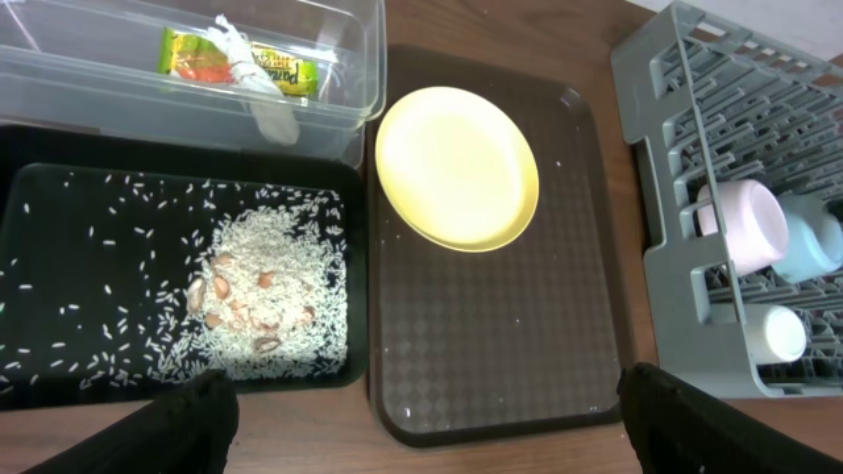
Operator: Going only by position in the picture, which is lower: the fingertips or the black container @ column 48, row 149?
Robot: The fingertips are lower in the picture.
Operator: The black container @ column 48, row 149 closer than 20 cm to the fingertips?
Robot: no
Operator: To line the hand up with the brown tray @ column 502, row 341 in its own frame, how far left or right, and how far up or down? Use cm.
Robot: The gripper should go 7.7 cm to the right and 20.7 cm down.
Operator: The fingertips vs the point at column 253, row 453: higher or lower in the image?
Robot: The fingertips are higher in the image.
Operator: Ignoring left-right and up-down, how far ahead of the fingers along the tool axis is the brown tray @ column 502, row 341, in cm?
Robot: Approx. 26.4 cm.
